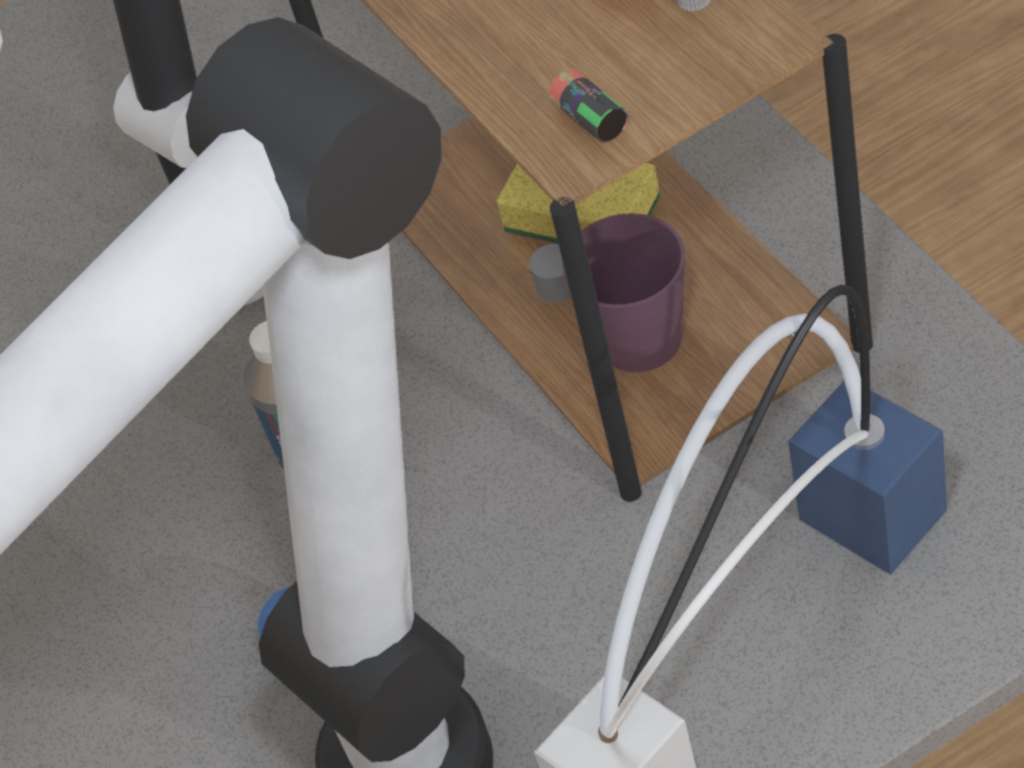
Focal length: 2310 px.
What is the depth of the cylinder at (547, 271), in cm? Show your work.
Physical span ≈ 4.4 cm
Opposite edges: (542, 247), (555, 301)
Apparent span = √((555 − 542)² + (301 − 247)²) = 56 px
Distance from the camera = focal length × physical span ÷ apparent span = 2310 × 4.4 ÷ 56 = 181.5 cm
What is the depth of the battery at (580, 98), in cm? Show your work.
Physical span ≈ 5.6 cm
Opposite edges: (555, 78), (620, 131)
Apparent span = √((620 − 555)² + (131 − 78)²) = 84 px
Distance from the camera = focal length × physical span ÷ apparent span = 2310 × 5.6 ÷ 84 = 154.0 cm
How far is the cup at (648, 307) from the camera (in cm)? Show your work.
Physical span ≈ 11.8 cm
Opposite edges: (626, 213), (662, 365)
Apparent span = √((662 − 626)² + (365 − 213)²) = 156 px
Distance from the camera = focal length × physical span ÷ apparent span = 2310 × 11.8 ÷ 156 = 174.7 cm
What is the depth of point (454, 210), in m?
1.90
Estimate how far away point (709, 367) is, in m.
1.75
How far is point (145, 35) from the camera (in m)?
1.68
